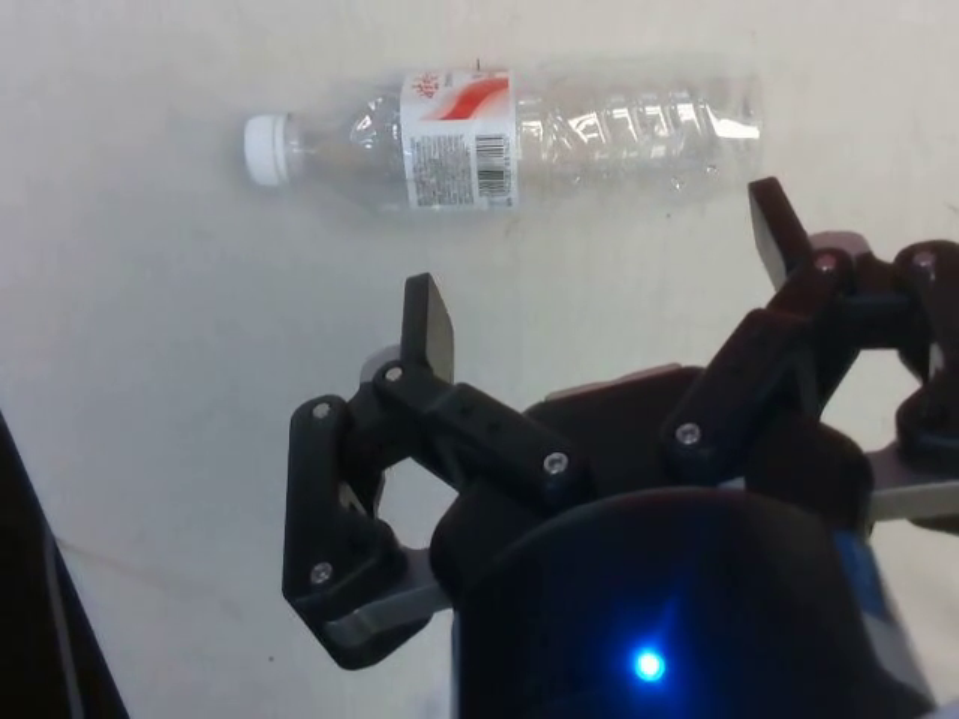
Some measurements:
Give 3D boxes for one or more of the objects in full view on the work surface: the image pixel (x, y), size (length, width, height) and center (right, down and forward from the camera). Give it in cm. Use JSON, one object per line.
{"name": "clear plastic bottle", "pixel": [645, 129], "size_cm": [23.7, 7.5, 6.5], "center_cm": [1.6, -9.5, 41.9]}

